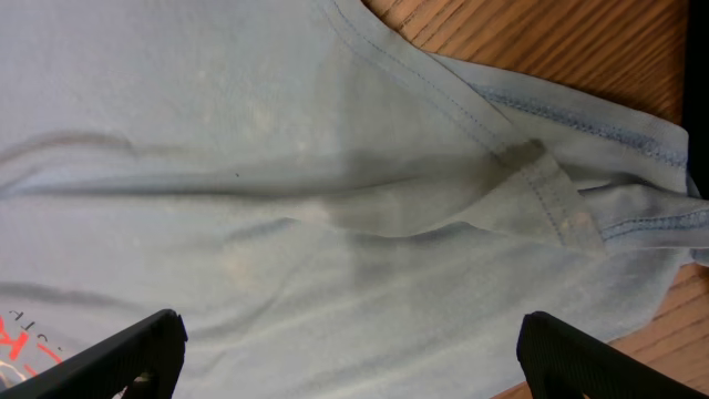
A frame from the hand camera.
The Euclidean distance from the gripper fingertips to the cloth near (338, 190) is 107 millimeters.
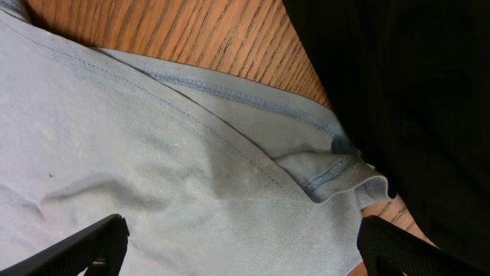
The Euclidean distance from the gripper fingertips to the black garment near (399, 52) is 113 millimeters.
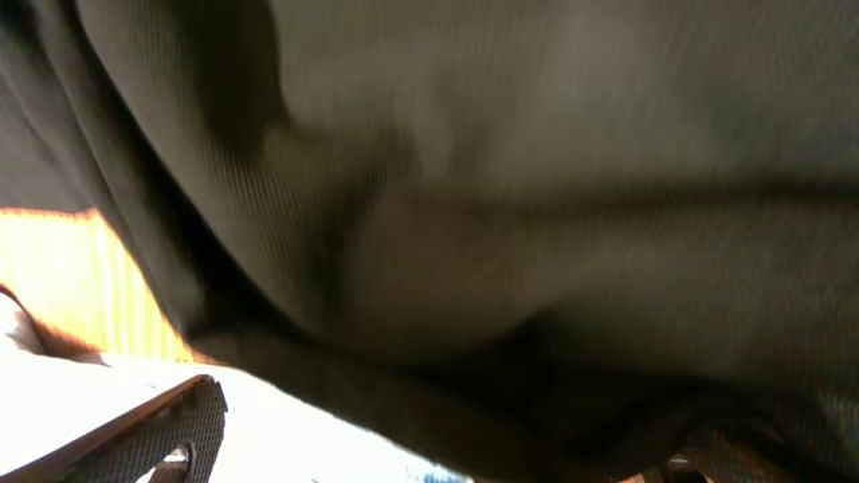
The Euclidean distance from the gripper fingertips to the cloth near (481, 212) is 43 millimeters.
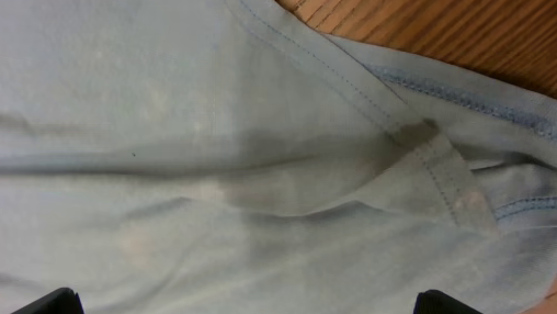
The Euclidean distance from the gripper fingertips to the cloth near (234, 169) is 107 millimeters.
